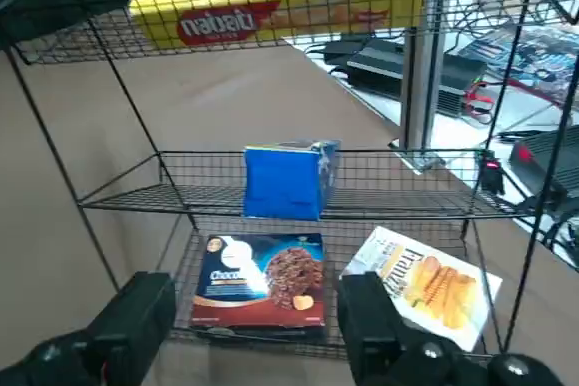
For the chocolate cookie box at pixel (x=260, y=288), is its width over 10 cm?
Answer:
yes
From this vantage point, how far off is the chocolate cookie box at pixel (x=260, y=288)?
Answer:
46 cm
